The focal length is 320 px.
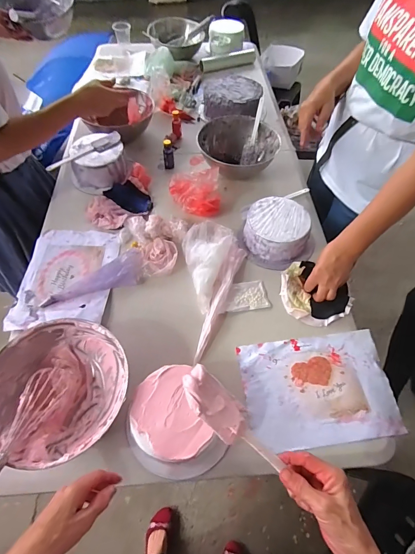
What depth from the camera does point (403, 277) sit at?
160.2cm

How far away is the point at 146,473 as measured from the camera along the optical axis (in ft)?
1.74

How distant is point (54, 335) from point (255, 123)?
790mm

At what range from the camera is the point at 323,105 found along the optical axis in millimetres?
742

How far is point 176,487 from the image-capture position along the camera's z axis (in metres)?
1.09

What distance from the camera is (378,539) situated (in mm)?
741

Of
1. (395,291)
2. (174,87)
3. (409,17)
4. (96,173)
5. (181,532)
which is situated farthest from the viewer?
(395,291)

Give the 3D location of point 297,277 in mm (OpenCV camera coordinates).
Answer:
(206, 2, 735)

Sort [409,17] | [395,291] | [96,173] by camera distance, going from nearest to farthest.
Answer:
1. [409,17]
2. [96,173]
3. [395,291]

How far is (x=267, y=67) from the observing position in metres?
1.77

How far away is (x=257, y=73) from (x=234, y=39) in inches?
6.27

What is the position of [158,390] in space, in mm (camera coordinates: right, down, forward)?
(-81, 188, 531)

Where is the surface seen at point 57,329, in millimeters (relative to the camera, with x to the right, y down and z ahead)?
(-279, 97, 598)

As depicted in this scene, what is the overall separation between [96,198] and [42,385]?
51.0 cm

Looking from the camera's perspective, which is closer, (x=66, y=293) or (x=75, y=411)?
(x=75, y=411)

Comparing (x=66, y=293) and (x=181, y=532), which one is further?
(x=181, y=532)

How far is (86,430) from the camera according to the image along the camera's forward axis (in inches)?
21.92

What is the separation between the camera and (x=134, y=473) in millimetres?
531

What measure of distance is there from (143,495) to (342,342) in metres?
0.92

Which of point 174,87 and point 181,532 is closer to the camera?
point 181,532

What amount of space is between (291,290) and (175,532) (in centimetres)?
89.2

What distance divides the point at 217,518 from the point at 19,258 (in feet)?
3.41

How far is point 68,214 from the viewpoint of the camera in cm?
90.9
